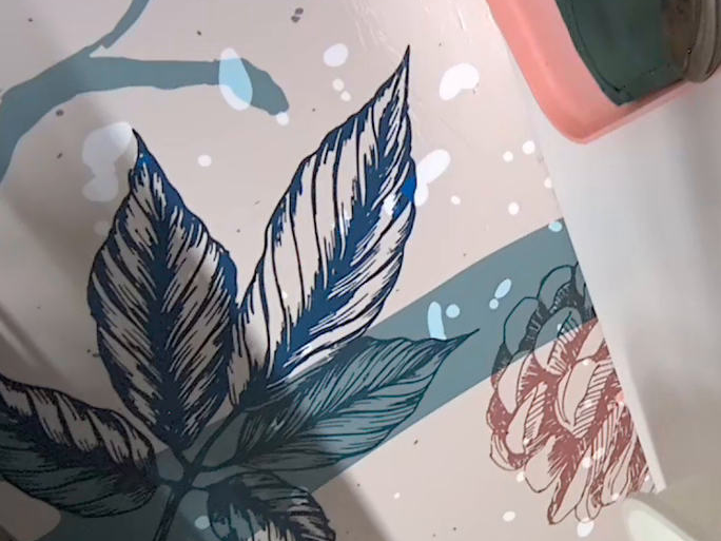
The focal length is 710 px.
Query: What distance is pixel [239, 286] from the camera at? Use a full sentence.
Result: The image puts pixel [239, 286] at a depth of 49.7 cm.
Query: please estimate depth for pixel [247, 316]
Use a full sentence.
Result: The image puts pixel [247, 316] at a depth of 50.3 cm.
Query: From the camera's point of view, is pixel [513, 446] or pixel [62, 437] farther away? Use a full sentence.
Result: When pixel [62, 437] and pixel [513, 446] are compared by camera distance, the farther is pixel [513, 446].
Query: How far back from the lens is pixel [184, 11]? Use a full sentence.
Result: As far as I can tell, pixel [184, 11] is 45.0 cm from the camera.
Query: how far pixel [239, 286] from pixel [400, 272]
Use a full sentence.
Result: The direct distance between pixel [239, 286] and pixel [400, 272] works out to 10.4 cm.
